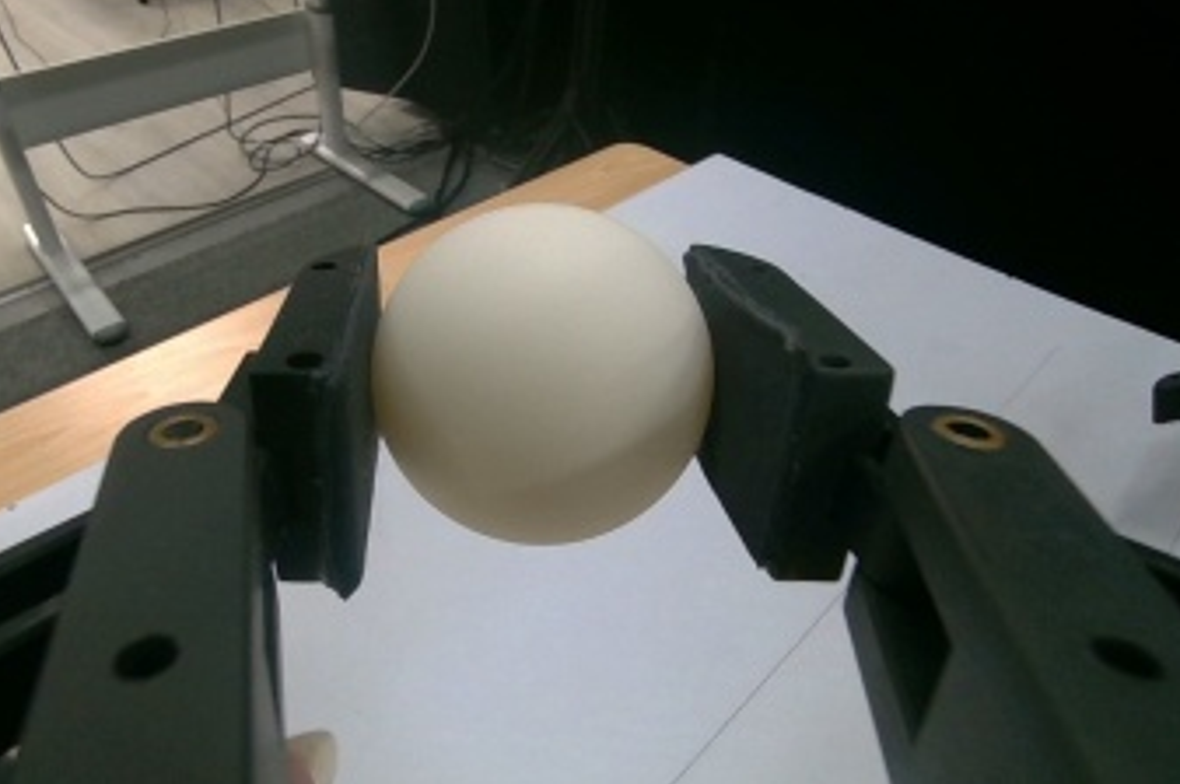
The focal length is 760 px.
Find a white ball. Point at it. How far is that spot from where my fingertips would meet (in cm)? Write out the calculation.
Where the fingertips would meet: pixel (515, 341), depth ≈ 10.8 cm
White ball: pixel (540, 344), depth ≈ 9.7 cm
Forward = object depth − fingertip depth = 9.7 − 10.8 = -1.1 cm
Right of the fingertips ≈ 0.3 cm
Down from the fingertips ≈ 0.1 cm
Distance = √(forward² + right² + down²) = √((-1.1)² + 0.3² + 0.1²) = 1.1 cm
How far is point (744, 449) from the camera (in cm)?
9.4
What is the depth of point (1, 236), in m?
1.876
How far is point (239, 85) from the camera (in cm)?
187.0
